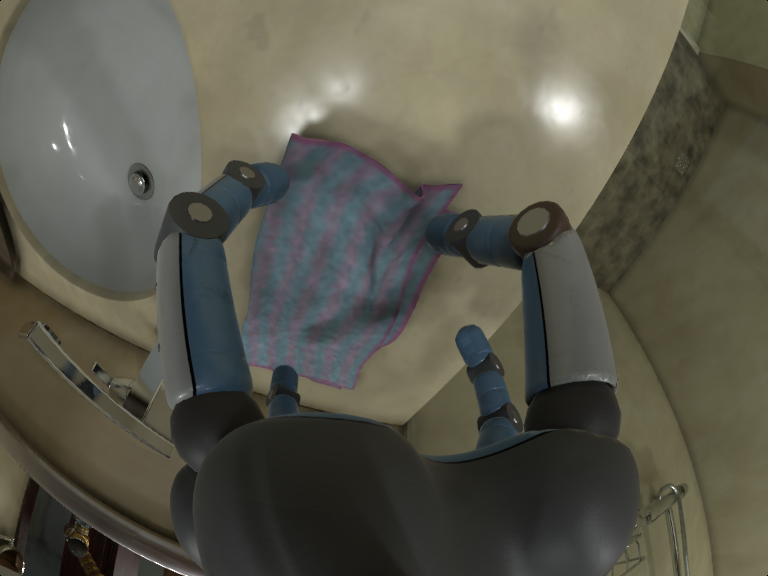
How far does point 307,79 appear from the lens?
126 mm

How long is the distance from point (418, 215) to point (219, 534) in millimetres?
173

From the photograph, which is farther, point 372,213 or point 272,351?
point 272,351

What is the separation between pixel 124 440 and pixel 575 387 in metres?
0.439

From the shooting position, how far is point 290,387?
199mm

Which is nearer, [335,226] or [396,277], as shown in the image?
[335,226]

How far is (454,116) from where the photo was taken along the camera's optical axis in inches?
5.45

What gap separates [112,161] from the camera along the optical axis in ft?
0.971

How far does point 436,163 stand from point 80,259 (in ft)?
1.693

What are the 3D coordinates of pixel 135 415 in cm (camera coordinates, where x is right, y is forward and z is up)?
(-22.1, 17.1, -11.3)

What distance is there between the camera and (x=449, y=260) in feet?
0.664

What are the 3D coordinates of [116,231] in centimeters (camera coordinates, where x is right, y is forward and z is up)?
(-44.2, 32.5, 9.3)

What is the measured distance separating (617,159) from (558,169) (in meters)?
0.051

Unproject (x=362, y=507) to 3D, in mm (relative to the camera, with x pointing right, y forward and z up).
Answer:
(-2, 24, -23)

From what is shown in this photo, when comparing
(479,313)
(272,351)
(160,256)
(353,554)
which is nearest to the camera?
(353,554)

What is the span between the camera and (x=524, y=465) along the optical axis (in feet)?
0.129

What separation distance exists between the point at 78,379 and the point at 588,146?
0.381m

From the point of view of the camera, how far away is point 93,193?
30.3 centimetres

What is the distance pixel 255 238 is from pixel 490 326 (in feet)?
0.686

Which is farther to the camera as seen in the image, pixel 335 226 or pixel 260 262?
pixel 260 262

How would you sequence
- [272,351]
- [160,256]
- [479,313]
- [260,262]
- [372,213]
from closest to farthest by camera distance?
[160,256] < [372,213] < [260,262] < [479,313] < [272,351]

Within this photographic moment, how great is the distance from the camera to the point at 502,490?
1.49 inches

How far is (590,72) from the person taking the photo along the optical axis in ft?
0.347
